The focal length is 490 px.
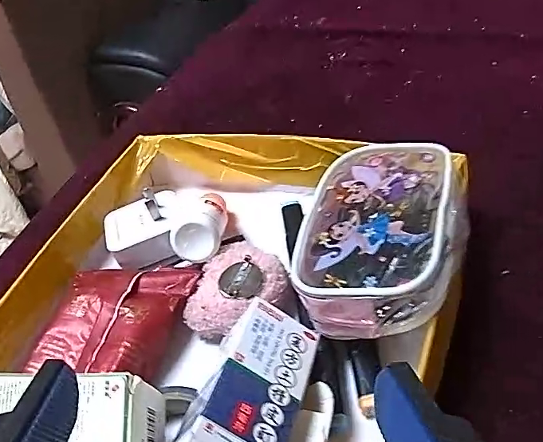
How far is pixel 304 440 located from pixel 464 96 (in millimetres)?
303

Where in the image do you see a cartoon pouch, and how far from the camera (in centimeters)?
[380, 229], 20.6 centimeters

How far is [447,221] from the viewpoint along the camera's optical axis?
0.196 meters

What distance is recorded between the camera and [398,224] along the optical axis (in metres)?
0.205

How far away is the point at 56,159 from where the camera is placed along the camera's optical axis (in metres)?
1.432

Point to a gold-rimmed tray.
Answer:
[41,244]

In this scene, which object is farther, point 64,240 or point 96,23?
point 96,23

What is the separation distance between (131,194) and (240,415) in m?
0.213

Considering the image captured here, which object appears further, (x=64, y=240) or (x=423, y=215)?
(x=64, y=240)

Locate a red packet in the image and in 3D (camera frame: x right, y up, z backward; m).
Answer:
(120, 315), at (-0.078, -0.049, -0.241)

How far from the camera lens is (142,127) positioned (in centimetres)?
43.9

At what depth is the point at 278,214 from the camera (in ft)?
1.019

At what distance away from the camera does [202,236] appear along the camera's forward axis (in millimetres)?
267

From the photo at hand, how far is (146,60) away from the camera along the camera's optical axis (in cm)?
128.1

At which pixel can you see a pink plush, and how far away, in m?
(232,291), 0.242 m

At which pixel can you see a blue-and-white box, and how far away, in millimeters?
(264, 395), 174 millimeters

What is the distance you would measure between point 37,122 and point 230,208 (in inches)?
49.21

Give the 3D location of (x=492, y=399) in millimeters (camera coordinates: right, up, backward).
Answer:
(103, -80, -199)

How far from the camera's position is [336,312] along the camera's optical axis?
0.197m

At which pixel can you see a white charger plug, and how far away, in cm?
(136, 229), 29.2 cm

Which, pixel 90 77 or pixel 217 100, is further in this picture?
pixel 90 77

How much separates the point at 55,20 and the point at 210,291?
50.26 inches

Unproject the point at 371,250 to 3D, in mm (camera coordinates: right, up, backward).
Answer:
(41, -12, -200)
